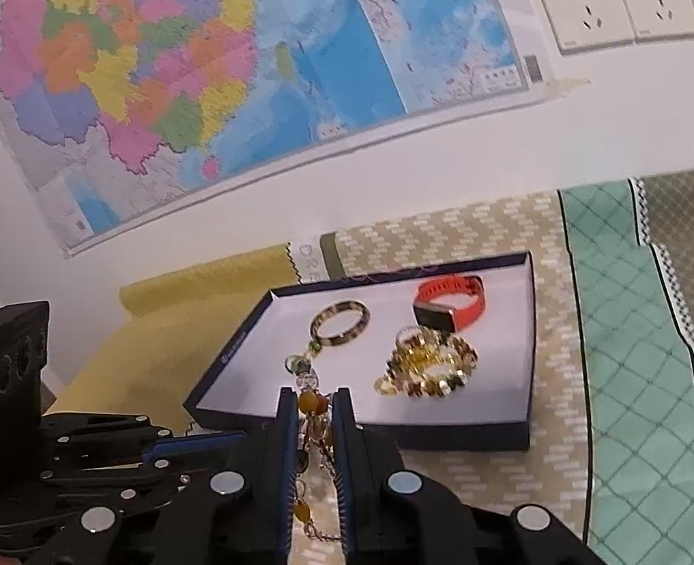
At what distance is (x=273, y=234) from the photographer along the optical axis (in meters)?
0.58

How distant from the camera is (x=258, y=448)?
0.302 feet

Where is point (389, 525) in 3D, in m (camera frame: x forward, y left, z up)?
(0.070, -0.009, -0.046)

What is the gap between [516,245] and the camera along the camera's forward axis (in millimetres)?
435

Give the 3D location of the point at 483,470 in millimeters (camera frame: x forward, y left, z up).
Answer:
(234, -87, -116)

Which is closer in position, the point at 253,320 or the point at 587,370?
the point at 587,370

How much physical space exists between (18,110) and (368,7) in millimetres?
713

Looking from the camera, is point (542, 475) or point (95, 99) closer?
point (542, 475)

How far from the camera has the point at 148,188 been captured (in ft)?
1.98

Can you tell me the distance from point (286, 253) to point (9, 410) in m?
0.44

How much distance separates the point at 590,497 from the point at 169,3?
63.1cm

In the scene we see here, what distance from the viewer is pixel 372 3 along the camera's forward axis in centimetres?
36.1

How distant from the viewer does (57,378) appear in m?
1.32

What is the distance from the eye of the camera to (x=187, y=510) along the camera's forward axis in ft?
0.21

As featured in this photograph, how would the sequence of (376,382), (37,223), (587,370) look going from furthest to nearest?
(37,223) → (376,382) → (587,370)

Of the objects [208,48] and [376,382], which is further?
[208,48]

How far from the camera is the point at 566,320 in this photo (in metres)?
0.31

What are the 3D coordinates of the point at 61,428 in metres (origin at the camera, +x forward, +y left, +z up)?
(0.197, 0.170, -0.087)

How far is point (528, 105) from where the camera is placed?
0.37 metres

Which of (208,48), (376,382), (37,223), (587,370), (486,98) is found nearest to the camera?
(587,370)

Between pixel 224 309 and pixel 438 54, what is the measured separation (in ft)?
1.42

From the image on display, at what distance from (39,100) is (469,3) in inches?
28.24

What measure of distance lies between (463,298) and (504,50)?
251 mm
